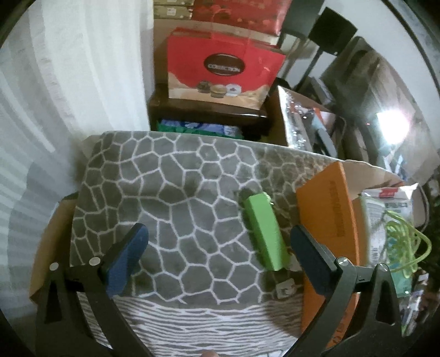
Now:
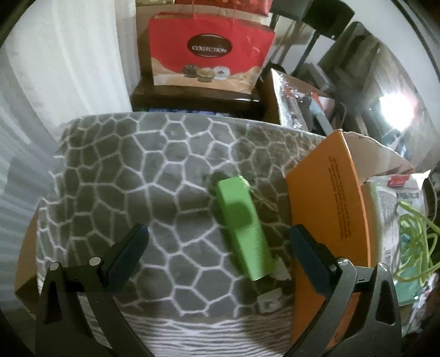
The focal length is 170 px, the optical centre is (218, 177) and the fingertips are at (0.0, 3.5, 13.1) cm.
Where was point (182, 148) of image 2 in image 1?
[216, 168]
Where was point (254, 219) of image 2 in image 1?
[275, 225]
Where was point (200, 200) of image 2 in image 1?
[233, 211]
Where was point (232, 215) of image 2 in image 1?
[260, 222]
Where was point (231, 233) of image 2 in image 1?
[257, 236]
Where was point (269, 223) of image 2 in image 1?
[284, 228]
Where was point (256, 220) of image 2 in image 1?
[276, 226]
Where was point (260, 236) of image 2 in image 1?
[279, 237]
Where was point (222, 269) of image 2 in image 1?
[250, 264]
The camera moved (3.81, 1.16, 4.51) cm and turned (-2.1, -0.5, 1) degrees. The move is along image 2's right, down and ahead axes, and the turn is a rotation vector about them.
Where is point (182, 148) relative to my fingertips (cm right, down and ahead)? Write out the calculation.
Same point in image 1: (216, 168)
Lens distortion: small
Without the rotation = (216, 168) rotated by (2.1, 0.5, -1) degrees = (217, 162)
Parallax in x = 217 − 182 = 35 px
Pixels from centre = 217 − 218 = -1 px
Depth = (focal length × move right − pixels from centre × move ahead) / parallax = (170 × 3.81 − (-1) × 4.51) / 35 = (647.7 − (-4.51)) / 35 = 652.21 / 35 = 18.6 cm
Right of the camera = (x − centre x) × depth / focal length = (182 − 218) × 18.6 / 170 = -3.9 cm
Down from the camera = (y − centre y) × depth / focal length = (148 − 177) × 18.6 / 170 = -3.2 cm
Offset = (right, down, depth) − fingertips = (-3.9, -3.2, 18.6) − (0.0, 3.5, 13.1) = (-3.9, -6.7, 5.5) cm
Between the fingers? no
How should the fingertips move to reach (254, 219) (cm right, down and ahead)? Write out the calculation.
Same point in image 1: (275, 225)
Lens distortion: too large to triangulate
Depth ≈ 14.5 cm
Right of the camera ≈ 3.2 cm
Down from the camera ≈ 3.8 cm
Offset = (right, down, depth) − fingertips = (3.2, 3.8, 14.5) − (0.0, 3.5, 13.1) = (3.2, 0.3, 1.4) cm
Between the fingers? maybe
